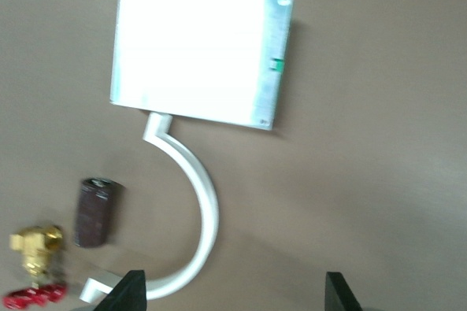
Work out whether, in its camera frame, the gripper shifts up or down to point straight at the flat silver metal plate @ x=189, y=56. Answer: up
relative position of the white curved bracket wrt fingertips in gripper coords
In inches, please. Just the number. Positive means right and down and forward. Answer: [-1.1, -0.8, 4.1]
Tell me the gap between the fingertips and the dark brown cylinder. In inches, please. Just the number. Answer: 7.0
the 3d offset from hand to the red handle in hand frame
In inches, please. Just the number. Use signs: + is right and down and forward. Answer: [-7.6, 2.5, 4.5]
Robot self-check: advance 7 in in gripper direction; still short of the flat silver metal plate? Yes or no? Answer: No.
